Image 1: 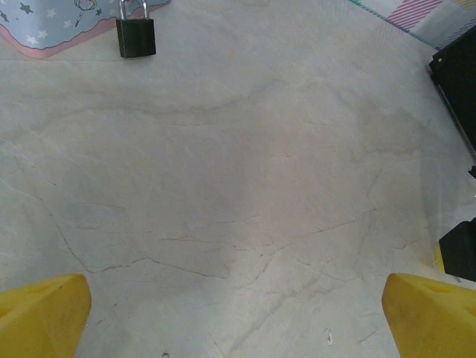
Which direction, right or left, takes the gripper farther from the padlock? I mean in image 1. right
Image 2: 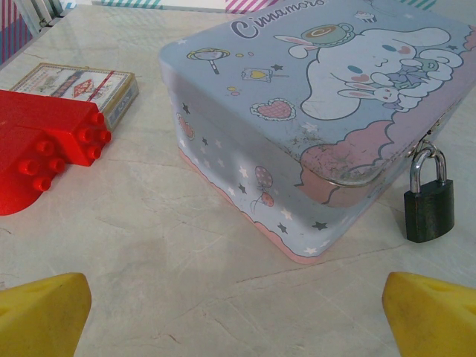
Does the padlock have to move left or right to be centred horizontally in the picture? left
